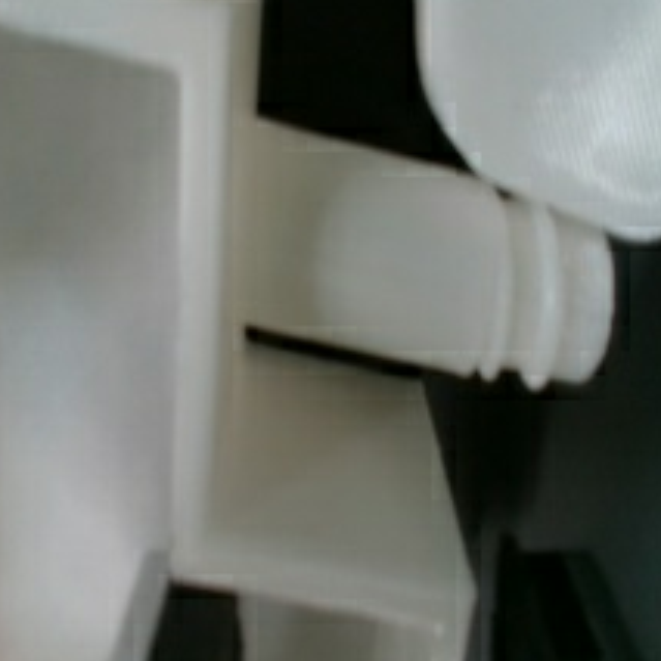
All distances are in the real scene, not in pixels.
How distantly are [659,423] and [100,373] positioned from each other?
94mm

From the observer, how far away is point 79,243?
0.242 ft

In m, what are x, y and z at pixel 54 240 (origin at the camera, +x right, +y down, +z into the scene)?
(-0.041, -0.008, 0.074)

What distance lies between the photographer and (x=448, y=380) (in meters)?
0.082

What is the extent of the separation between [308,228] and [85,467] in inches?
1.92

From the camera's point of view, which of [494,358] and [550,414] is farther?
[550,414]

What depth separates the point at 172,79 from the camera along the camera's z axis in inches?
2.70

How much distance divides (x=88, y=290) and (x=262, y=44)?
0.034m

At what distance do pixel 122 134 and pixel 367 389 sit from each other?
0.138ft

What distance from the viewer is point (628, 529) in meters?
0.090

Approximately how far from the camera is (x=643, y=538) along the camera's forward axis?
0.296 ft

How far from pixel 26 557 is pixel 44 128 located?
4.3 centimetres

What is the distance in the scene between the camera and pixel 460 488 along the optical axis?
3.42 inches

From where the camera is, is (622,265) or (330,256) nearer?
(330,256)

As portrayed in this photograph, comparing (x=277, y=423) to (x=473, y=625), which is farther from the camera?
(x=473, y=625)

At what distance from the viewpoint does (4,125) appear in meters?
0.071

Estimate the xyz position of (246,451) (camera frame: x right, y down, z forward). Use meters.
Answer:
(-0.011, 0.009, 0.063)

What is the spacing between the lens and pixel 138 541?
0.279 ft

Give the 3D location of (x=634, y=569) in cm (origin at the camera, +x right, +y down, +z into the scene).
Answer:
(5.7, 2.5, 9.2)

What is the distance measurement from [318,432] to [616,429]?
0.178ft

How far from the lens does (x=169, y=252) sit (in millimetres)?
74
